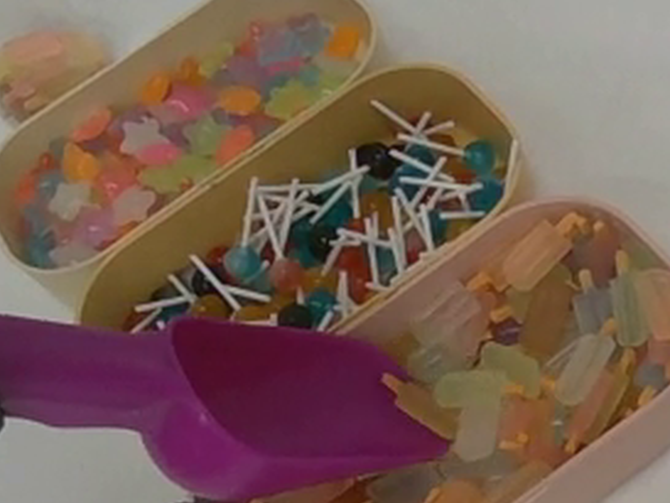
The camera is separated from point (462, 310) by 0.401 m.
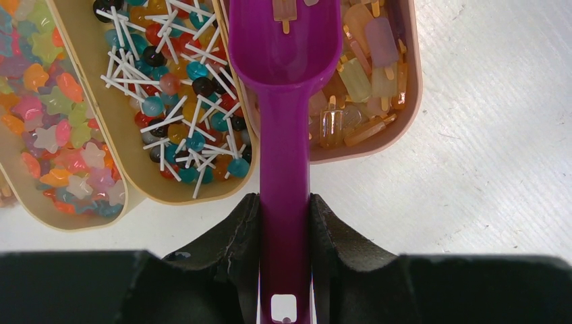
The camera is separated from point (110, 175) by 0.225 m.
